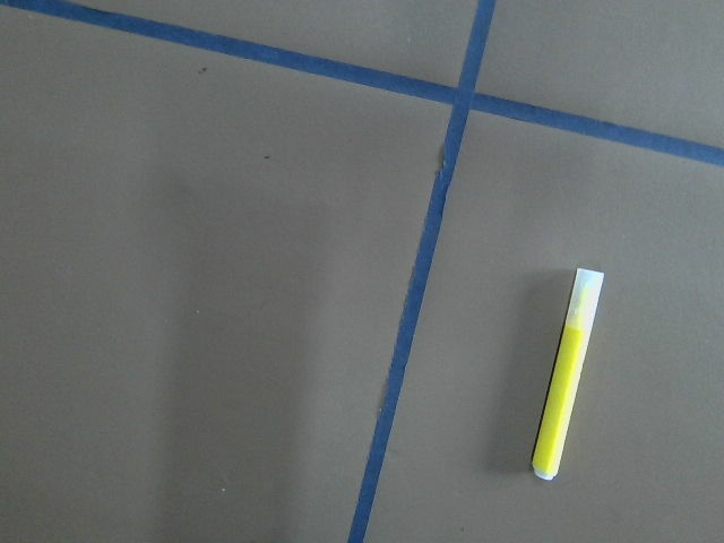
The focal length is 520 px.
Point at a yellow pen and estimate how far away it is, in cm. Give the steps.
Position in the image: (589, 282)
Opposite edges: (542, 477), (591, 270)
Apparent span = sqrt((591 - 542)^2 + (477 - 270)^2) = 213 px
Real span: about 13.4 cm
Depth = focal length * real span / apparent span = 520 * 13.4 / 213 = 32.7 cm
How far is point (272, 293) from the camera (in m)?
0.33
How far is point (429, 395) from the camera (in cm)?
33.5
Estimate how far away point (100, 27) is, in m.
0.32
